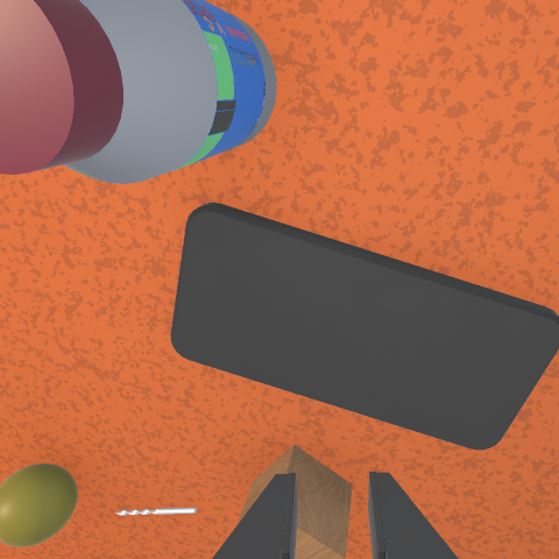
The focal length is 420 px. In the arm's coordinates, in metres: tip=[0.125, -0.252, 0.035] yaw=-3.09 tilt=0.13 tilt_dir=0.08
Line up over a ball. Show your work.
Ball: pixel (32, 504)
Spot straight below the gripper: (347, 385)
Offset right in the image ~ -0.157 m
Offset up in the image ~ -0.071 m
Image right, in the arm's axes = (cos(yaw), sin(yaw)) = (cos(-3.09), sin(-3.09)) = (-0.999, -0.052)
Image up, in the arm's axes = (-sin(yaw), cos(yaw)) = (0.052, -0.999)
Move = offset right * image right + offset up * image up = -0.157 * (-0.999, -0.052) + (-0.071) * (0.052, -0.999) = (0.153, 0.079) m
Goal = tip + move = (0.125, -0.252) + (0.153, 0.079) = (0.278, -0.173) m
Distance to move = sqrt(0.153**2 + 0.079**2) = 0.172 m
Lined up before the move (within 0.02 m)? 0.172 >= 0.02, so no
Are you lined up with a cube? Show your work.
Cube: pixel (315, 504)
Spot straight below the gripper: (347, 385)
Offset right in the image ~ -0.013 m
Offset up in the image ~ -0.057 m
Image right, in the arm's axes = (cos(yaw), sin(yaw)) = (cos(-3.09), sin(-3.09)) = (-0.999, -0.052)
Image up, in the arm's axes = (-sin(yaw), cos(yaw)) = (0.052, -0.999)
Move = offset right * image right + offset up * image up = -0.013 * (-0.999, -0.052) + (-0.057) * (0.052, -0.999) = (0.010, 0.058) m
Goal = tip + move = (0.125, -0.252) + (0.010, 0.058) = (0.135, -0.194) m
Distance to move = sqrt(0.010**2 + 0.058**2) = 0.059 m
Lined up (within 0.02 m)? 0.059 >= 0.02, so no
